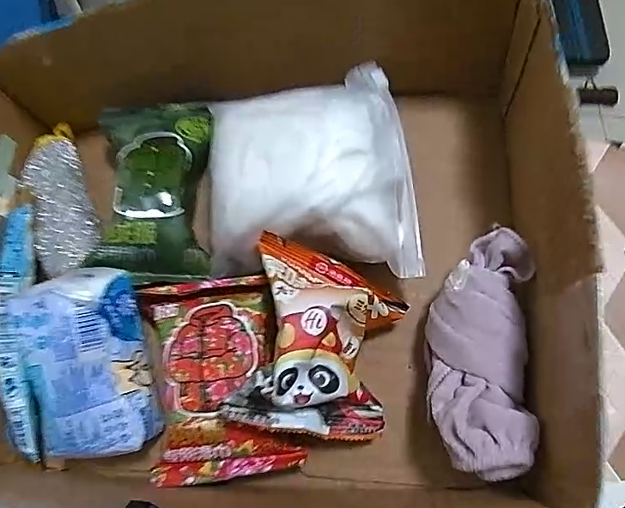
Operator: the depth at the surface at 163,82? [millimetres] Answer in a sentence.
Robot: The surface at 163,82 lies at roughly 321 millimetres from the camera.
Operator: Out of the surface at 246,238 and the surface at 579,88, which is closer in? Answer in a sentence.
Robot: Of the surface at 246,238 and the surface at 579,88, the lower depth value goes to the surface at 246,238.
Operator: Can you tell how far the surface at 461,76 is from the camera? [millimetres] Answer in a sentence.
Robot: The depth of the surface at 461,76 is 306 millimetres.
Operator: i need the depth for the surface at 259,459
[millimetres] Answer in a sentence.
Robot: The z-distance from the camera to the surface at 259,459 is 249 millimetres.
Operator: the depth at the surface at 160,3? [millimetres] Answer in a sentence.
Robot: The estimated depth of the surface at 160,3 from the camera is 262 millimetres.
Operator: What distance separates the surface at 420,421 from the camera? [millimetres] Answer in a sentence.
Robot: The camera sees the surface at 420,421 at a depth of 263 millimetres.
